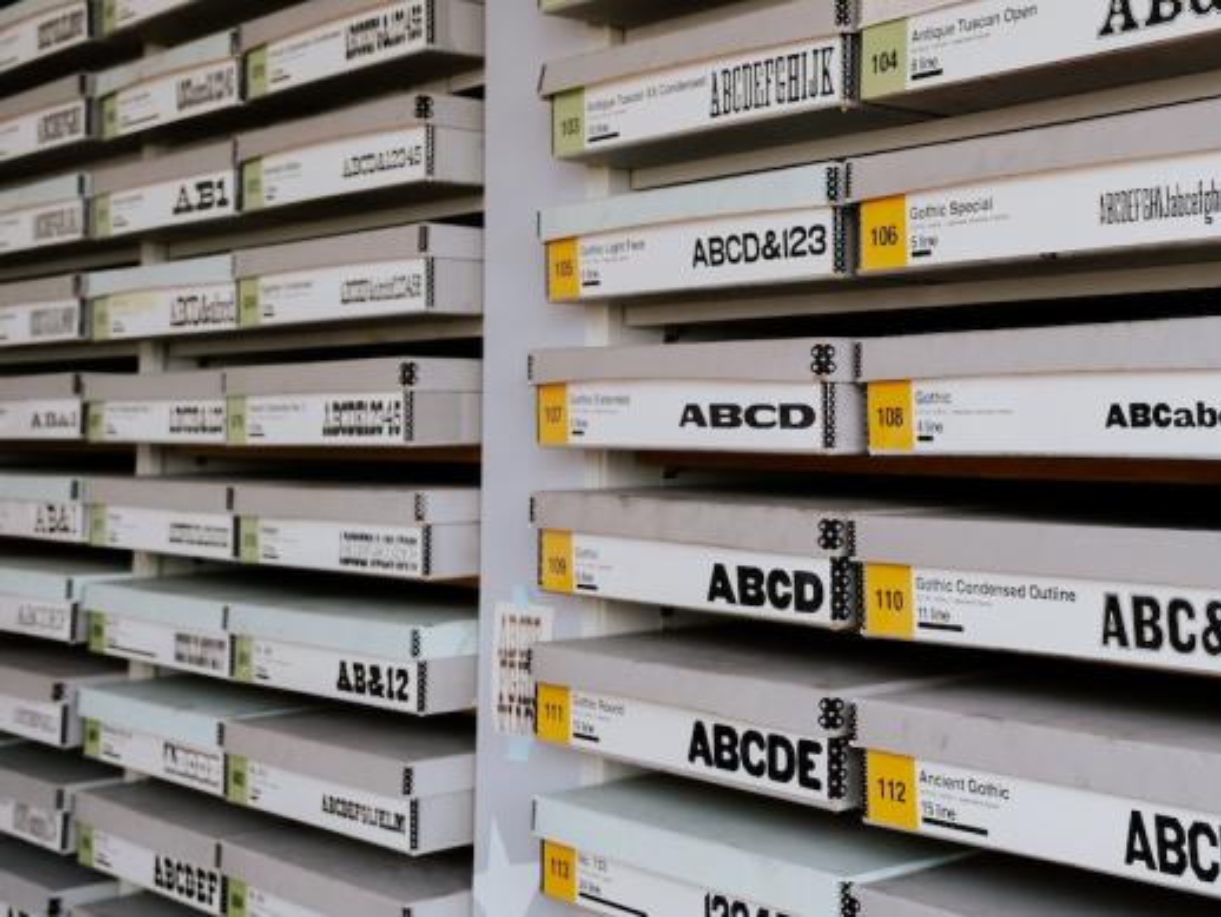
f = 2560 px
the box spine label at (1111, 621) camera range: 166 cm
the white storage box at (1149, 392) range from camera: 164 cm
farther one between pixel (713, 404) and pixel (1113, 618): Pixel (713, 404)
